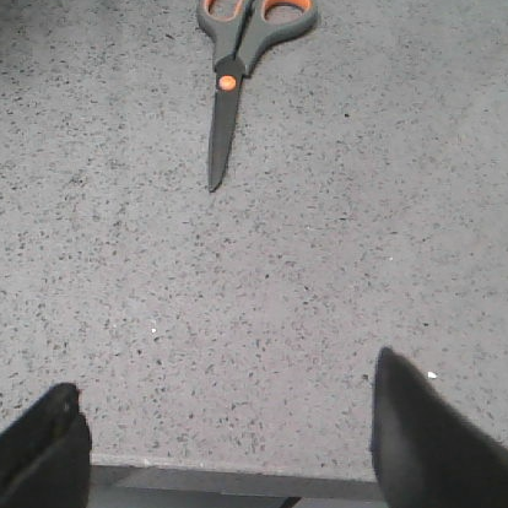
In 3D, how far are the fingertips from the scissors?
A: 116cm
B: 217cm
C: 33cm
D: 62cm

C: 33cm

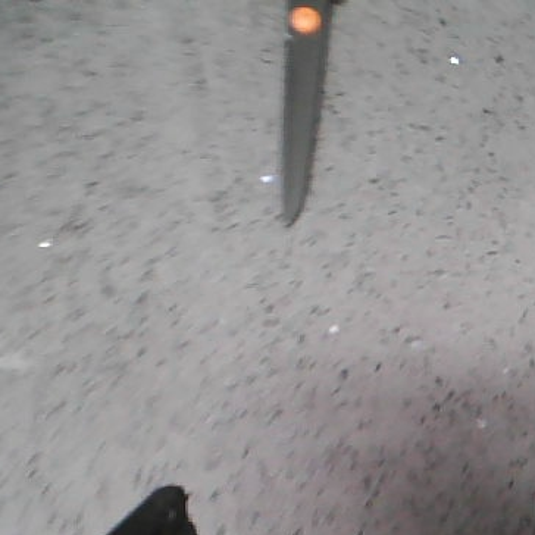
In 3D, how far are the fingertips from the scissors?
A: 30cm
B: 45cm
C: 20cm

C: 20cm

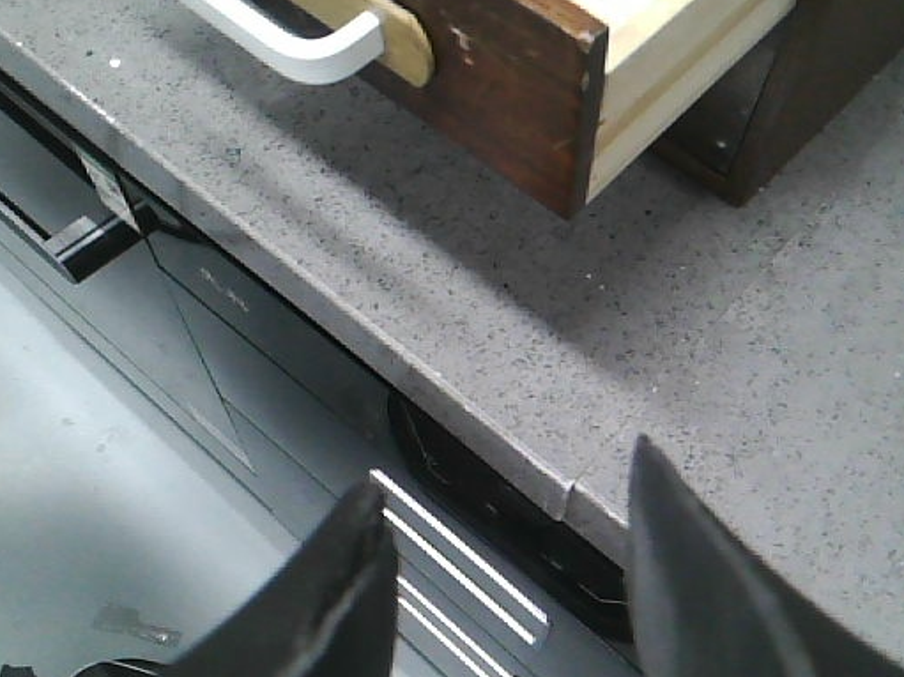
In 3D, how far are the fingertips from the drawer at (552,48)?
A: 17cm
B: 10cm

A: 17cm

